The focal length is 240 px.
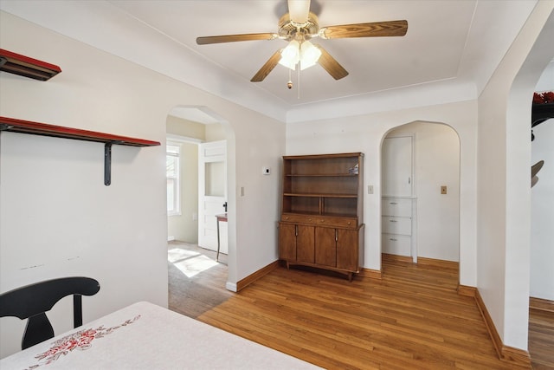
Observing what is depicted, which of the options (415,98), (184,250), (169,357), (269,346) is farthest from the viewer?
(184,250)

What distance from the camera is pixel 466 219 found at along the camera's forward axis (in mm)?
2963

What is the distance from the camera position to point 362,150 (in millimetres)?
3580

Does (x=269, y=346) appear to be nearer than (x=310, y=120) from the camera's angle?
Yes

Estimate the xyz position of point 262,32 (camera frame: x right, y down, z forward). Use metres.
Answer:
(-0.11, -1.21, 1.93)

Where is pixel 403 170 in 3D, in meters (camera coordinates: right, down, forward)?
(2.17, -0.25, 4.16)

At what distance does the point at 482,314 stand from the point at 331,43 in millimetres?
3056

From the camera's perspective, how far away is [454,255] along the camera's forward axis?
3.85 m

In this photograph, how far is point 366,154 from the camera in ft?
11.6

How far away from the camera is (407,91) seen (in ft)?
10.5

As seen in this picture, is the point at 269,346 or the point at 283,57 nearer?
the point at 283,57

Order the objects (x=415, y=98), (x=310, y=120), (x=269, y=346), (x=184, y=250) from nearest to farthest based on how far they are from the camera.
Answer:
(x=269, y=346)
(x=415, y=98)
(x=310, y=120)
(x=184, y=250)

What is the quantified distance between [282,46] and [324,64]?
0.53m

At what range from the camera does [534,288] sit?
263 centimetres

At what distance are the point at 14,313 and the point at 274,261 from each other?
3092 millimetres

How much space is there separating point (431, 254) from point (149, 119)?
445cm

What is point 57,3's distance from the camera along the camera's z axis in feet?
4.91

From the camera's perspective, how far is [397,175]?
13.8ft

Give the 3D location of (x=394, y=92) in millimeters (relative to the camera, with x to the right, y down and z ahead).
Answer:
(1556, -1228, 3229)

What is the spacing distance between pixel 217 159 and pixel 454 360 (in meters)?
4.19

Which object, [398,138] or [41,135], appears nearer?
[41,135]

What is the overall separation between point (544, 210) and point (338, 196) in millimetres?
2142

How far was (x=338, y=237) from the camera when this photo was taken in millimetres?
3350
